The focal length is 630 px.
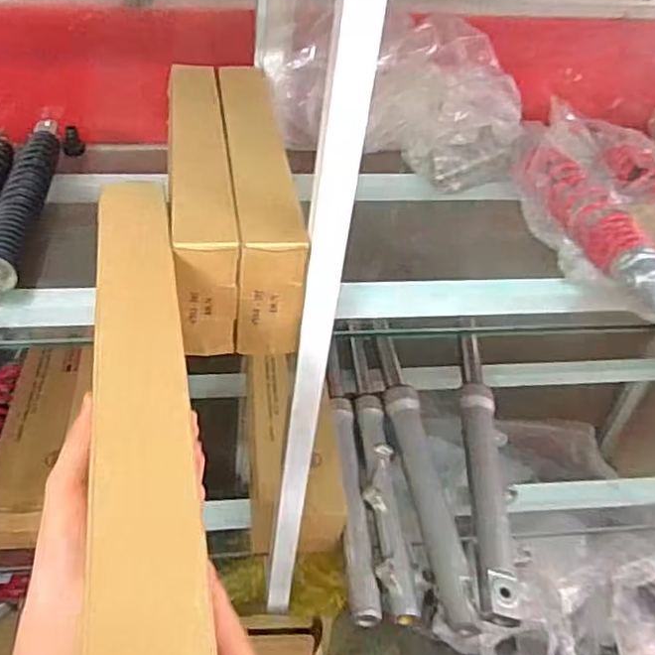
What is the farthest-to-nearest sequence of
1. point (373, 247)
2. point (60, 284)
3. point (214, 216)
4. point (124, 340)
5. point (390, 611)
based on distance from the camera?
point (373, 247) → point (390, 611) → point (60, 284) → point (214, 216) → point (124, 340)

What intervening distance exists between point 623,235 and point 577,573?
508 mm

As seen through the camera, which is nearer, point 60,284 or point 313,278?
point 313,278

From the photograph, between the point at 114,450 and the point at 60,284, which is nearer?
the point at 114,450

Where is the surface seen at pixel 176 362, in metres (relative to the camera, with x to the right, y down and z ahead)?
(-0.092, 0.019, 0.377)

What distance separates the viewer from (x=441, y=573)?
79.5 cm

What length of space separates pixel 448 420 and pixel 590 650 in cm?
36.2

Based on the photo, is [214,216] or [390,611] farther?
[390,611]

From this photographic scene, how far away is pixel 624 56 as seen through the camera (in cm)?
102.4

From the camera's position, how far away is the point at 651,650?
1062mm

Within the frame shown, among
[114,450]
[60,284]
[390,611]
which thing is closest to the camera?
[114,450]

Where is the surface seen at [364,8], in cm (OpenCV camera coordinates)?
(2.2, -19.2, 36.0)

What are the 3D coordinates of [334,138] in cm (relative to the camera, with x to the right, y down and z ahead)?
(0.4, -12.9, 41.6)

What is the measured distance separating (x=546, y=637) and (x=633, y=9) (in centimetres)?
85.8

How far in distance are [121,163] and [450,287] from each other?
47.7 centimetres

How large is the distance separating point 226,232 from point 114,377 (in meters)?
0.162

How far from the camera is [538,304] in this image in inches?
26.53

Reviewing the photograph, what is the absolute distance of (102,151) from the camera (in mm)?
847

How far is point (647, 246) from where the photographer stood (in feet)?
2.112

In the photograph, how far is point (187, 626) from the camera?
27.3 cm

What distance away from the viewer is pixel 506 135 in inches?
29.98

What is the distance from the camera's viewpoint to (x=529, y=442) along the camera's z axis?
117.0 centimetres

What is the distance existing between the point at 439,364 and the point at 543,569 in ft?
1.000
